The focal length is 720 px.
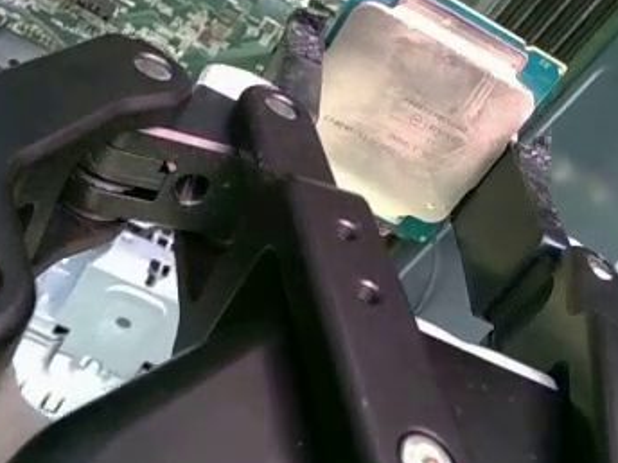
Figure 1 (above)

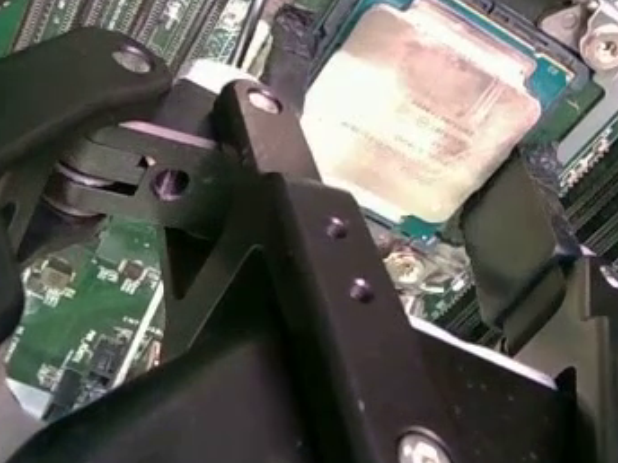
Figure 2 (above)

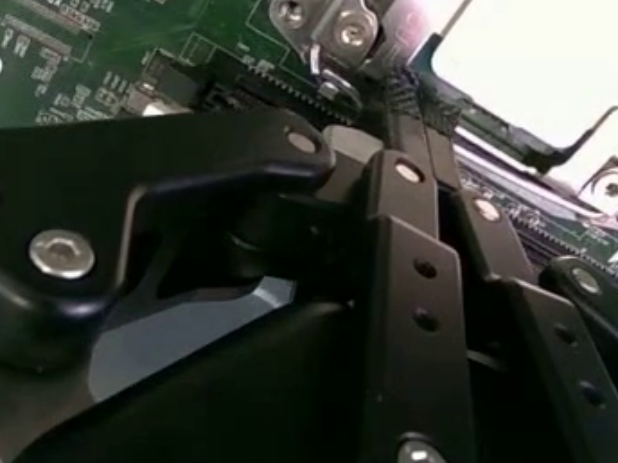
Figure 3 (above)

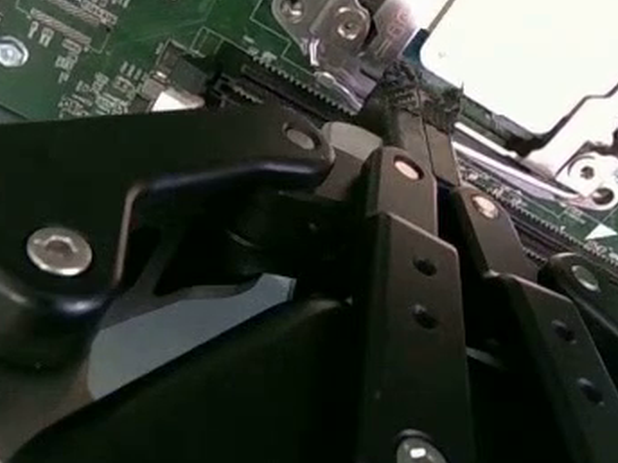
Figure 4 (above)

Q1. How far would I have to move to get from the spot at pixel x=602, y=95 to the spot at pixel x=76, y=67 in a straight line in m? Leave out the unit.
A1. 0.126

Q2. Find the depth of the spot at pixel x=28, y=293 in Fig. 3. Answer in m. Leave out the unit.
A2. 0.069

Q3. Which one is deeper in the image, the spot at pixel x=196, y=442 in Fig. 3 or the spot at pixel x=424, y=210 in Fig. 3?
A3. spot at pixel x=424, y=210 in Fig. 3

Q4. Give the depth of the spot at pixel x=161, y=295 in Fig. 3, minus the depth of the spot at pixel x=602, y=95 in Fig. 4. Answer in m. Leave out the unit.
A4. -0.055

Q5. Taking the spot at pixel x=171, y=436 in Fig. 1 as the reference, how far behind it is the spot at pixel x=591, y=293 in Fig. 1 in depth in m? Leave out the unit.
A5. 0.048

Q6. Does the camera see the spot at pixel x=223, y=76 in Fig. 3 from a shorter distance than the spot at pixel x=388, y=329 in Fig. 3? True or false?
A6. false

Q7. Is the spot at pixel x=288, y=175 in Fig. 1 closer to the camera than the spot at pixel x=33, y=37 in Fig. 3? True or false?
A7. true

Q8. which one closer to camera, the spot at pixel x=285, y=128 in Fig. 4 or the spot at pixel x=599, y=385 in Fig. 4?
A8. spot at pixel x=599, y=385 in Fig. 4

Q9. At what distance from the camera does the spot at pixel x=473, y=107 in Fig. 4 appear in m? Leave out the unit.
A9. 0.166

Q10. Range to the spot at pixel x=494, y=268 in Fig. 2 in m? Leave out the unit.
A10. 0.136

